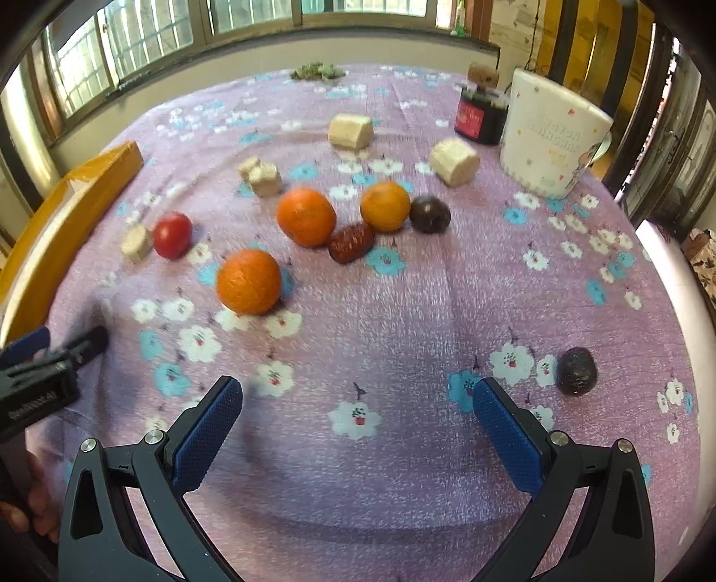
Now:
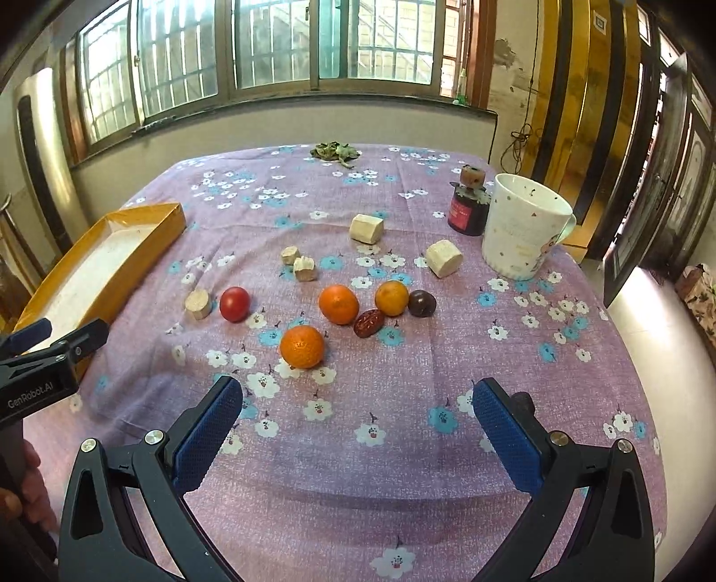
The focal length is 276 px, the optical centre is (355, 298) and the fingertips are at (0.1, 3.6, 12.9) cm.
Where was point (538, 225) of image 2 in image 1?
[577, 126]
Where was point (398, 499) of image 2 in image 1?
[400, 529]
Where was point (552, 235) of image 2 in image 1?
[593, 142]
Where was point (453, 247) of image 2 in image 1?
[466, 147]
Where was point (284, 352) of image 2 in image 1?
[219, 291]
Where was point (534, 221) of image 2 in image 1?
[572, 120]
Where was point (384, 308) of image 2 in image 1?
[373, 220]
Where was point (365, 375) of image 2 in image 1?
[346, 321]
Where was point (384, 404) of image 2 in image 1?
[376, 368]
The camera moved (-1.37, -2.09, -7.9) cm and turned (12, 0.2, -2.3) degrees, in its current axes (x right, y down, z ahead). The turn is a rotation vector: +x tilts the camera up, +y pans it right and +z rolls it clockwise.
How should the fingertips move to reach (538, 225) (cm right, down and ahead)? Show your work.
In image 1: (577, 126)
Lens distortion: too large to triangulate
Depth by eye: about 23.1 cm
Right of the camera: about 18.8 cm
Down from the camera: about -7.6 cm
From the fingertips = (right, down, depth) - fingertips = (18.8, -7.6, 23.1) - (0.1, 3.6, 12.9) = (18.7, -11.2, 10.2) cm
Between the fingers? no
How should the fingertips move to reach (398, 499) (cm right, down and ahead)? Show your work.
In image 1: (400, 529)
Lens distortion: large, but it mostly cancels out here
Without the rotation = (400, 529) rotated by (-12, -0.2, 2.3) degrees = (397, 652)
Parallax in y = 652 - 499 = 153 px
Pixels from centre = 652 - 298 = 354 px
Depth = (focal length * move down - pixels from centre * move ahead) / parallax = (276 * (-2.09) - 354 * (-7.9)) / 153 = (-576.84 - (-2796.6)) / 153 = 2219.76 / 153 = 14.5 cm
Right of the camera: about 2.9 cm
Down from the camera: about 13.3 cm
From the fingertips = (right, down, depth) - fingertips = (2.9, 13.3, 14.5) - (0.1, 3.6, 12.9) = (2.8, 9.7, 1.6) cm
Between the fingers? no
